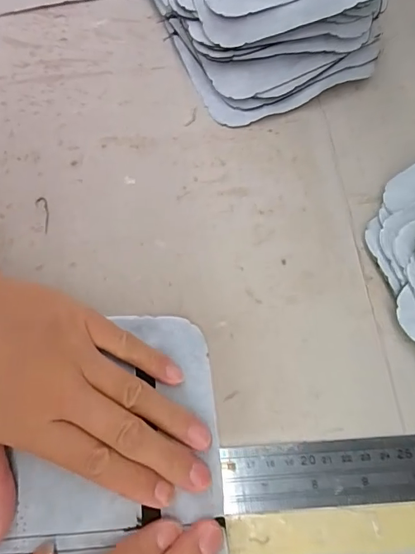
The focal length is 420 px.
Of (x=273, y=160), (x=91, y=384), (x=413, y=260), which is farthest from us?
(x=273, y=160)

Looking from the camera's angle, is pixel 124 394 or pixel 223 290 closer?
pixel 124 394

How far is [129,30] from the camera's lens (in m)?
0.307

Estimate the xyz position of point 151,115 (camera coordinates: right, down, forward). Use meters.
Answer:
(-0.041, -0.118, 0.289)

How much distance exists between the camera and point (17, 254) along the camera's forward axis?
25.7cm

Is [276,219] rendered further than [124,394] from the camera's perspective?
Yes

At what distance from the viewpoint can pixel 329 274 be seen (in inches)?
10.69

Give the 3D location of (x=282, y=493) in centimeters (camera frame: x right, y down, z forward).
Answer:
(3.6, 10.8, 24.3)

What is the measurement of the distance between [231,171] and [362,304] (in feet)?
0.383

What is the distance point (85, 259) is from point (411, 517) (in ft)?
0.724

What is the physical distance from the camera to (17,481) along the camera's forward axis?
228mm

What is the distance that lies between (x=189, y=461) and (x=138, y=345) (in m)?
0.062

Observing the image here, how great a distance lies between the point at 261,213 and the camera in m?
0.278

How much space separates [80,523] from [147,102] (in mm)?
260

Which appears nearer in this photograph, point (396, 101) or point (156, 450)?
point (156, 450)

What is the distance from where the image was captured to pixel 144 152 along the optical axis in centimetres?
28.3

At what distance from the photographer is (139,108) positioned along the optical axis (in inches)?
11.39

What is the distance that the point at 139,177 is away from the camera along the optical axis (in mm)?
278

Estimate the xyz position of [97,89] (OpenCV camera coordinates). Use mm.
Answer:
(-83, -142, 290)

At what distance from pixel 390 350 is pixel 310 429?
6.4 cm

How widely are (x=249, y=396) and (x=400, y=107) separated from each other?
0.749 ft

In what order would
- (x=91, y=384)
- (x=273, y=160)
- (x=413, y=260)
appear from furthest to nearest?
(x=273, y=160)
(x=413, y=260)
(x=91, y=384)

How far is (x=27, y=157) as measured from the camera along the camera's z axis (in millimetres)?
274
